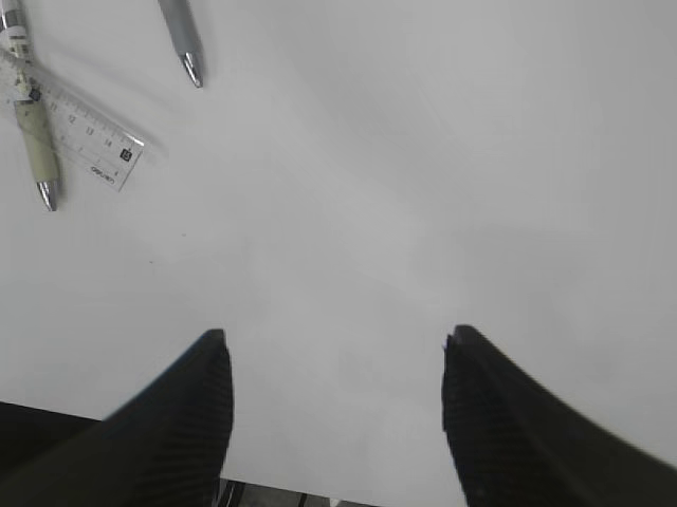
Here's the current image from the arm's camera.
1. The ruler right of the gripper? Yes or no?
no
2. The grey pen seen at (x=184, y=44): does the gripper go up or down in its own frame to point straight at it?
up
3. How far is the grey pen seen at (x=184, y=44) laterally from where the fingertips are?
0.068 m left
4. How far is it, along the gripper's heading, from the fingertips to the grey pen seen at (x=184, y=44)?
0.162 m
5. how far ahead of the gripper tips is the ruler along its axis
0.150 m
